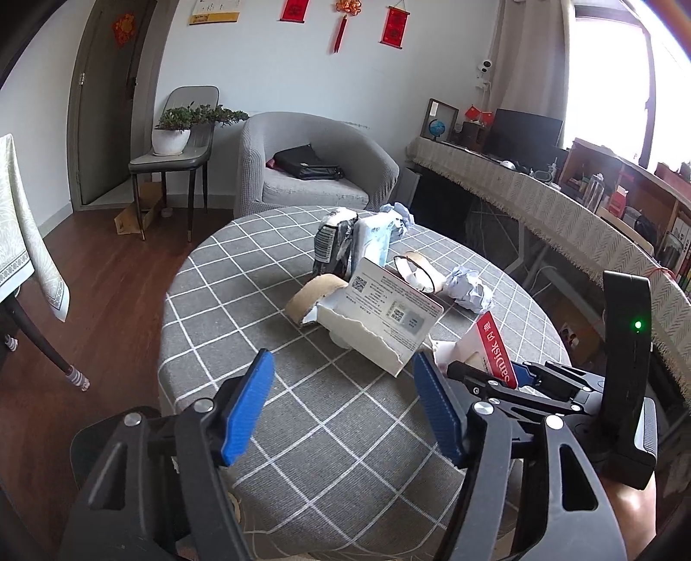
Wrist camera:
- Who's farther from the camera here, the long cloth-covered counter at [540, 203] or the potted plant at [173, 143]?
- The potted plant.
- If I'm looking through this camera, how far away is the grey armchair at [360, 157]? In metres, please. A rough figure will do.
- 1.21 metres.
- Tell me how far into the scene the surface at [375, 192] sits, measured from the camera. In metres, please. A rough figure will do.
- 1.15 metres.
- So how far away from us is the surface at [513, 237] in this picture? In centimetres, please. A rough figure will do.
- 128 centimetres.
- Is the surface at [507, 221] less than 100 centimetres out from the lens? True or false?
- False.
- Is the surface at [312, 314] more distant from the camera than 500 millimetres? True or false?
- False.
